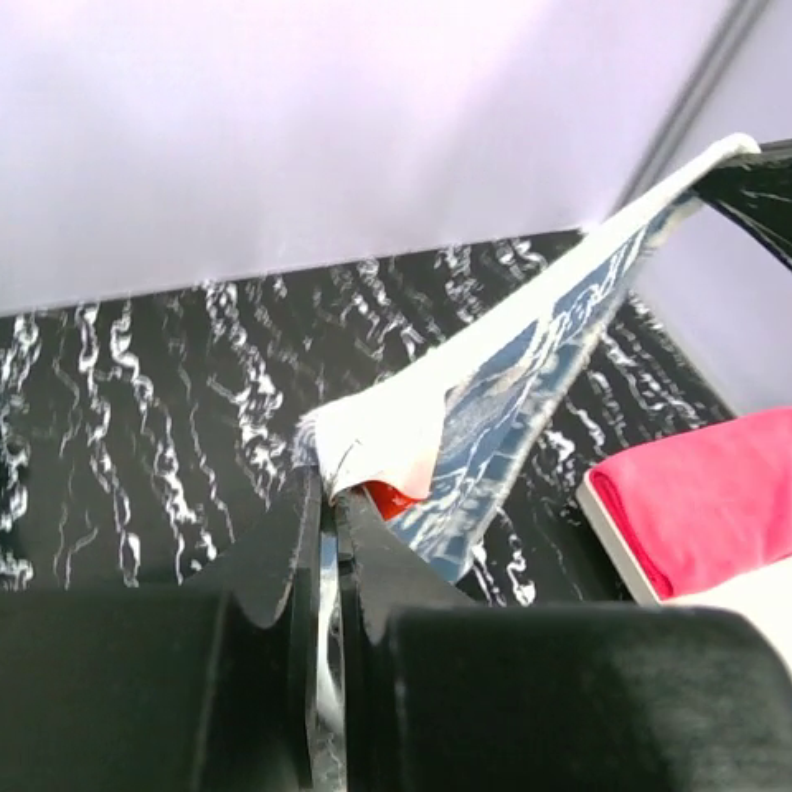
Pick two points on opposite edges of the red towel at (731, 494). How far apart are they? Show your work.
True span ~ 15.9 cm
Endpoints: (704, 427), (760, 566)
Span in the image = sqrt((760 - 704)**2 + (566 - 427)**2) = 150 px
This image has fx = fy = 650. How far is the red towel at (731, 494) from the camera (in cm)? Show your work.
Depth = focal length * true span / span in the image = 650 * 15.9 / 150 = 68.9 cm
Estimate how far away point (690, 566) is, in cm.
63.4
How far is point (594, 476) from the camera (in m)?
0.685
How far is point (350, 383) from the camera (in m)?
0.782
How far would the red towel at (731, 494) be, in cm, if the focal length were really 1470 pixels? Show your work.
Depth = focal length * true span / span in the image = 1470 * 15.9 / 150 = 155.8 cm
